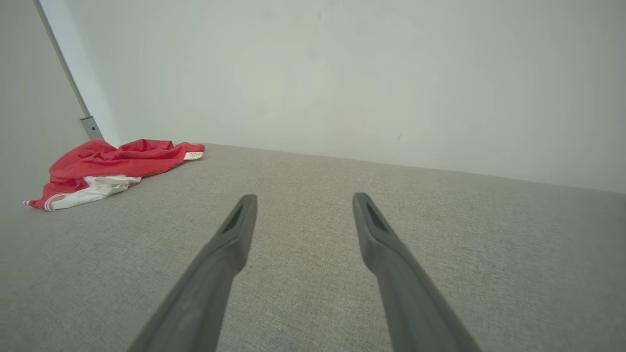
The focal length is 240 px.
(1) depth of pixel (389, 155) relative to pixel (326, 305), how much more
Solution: 0.382 metres
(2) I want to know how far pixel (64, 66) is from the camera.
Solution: 0.815 metres
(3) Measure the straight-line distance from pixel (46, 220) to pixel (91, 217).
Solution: 0.086 metres
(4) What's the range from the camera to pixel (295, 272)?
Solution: 0.215 metres
